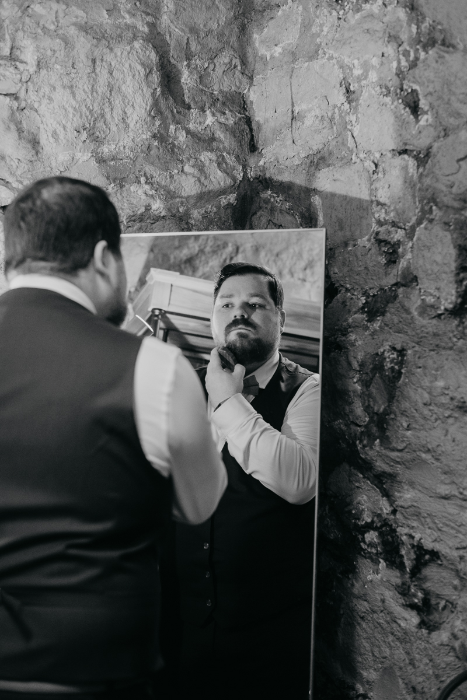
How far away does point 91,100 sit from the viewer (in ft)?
5.67

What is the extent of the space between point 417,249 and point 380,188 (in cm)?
21

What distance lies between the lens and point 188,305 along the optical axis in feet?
4.91

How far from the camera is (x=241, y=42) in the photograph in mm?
1796

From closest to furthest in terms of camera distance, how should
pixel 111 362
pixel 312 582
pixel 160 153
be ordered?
pixel 111 362 < pixel 312 582 < pixel 160 153

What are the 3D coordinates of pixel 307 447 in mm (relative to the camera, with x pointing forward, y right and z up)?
(1361, 187, -244)

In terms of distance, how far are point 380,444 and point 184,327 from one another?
0.61 metres

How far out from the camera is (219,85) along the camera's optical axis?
70.4 inches

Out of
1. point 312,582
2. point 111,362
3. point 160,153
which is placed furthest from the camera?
point 160,153

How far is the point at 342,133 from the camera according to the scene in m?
1.54

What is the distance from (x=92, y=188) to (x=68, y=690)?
96cm

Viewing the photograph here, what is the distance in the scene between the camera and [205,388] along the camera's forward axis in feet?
4.69

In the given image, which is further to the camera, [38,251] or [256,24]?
[256,24]

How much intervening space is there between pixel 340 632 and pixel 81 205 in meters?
1.25

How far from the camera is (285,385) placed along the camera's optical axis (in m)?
1.42

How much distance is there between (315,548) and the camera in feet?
4.44

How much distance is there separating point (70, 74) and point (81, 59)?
0.20 ft

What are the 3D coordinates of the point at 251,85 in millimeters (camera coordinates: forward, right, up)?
(1802, 61, 879)

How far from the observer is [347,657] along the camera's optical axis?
1.43m

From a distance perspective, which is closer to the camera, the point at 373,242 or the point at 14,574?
the point at 14,574

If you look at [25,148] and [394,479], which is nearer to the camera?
[394,479]

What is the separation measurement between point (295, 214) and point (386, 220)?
0.33 metres

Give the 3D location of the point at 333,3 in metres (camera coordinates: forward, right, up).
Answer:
(1.55, 0.29, 0.99)
